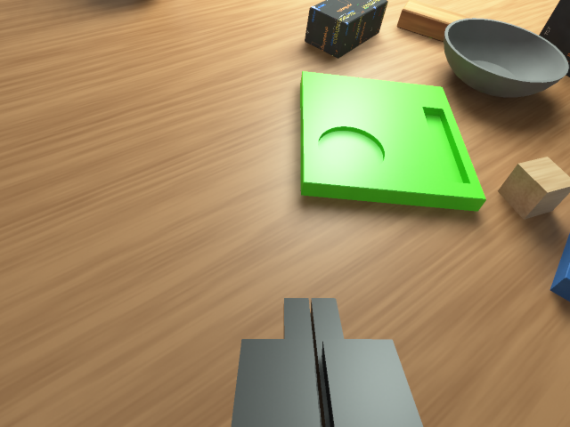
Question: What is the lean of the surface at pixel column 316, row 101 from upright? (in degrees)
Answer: 90 deg

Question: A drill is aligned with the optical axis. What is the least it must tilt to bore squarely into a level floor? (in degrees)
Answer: 40 deg

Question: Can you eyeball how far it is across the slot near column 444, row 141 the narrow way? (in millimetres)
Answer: 18mm

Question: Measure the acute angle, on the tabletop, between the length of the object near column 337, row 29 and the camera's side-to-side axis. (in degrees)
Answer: 51 deg

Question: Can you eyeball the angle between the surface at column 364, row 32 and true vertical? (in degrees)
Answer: 0 deg

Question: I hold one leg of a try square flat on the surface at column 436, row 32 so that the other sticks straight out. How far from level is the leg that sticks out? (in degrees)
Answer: 0 deg

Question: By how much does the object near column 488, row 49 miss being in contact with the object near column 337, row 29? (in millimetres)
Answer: 66mm

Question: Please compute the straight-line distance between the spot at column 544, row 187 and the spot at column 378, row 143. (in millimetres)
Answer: 114mm

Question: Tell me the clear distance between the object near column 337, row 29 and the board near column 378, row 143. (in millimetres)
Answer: 50mm

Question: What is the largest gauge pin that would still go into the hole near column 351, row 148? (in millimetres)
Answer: 49mm

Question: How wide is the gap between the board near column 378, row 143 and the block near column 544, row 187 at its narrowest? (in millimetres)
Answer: 22mm

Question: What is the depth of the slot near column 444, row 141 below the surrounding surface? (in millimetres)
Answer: 8mm

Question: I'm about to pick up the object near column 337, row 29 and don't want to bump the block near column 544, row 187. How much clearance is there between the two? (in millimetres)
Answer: 197mm

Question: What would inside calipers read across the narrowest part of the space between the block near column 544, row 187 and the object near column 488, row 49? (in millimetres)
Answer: 88mm

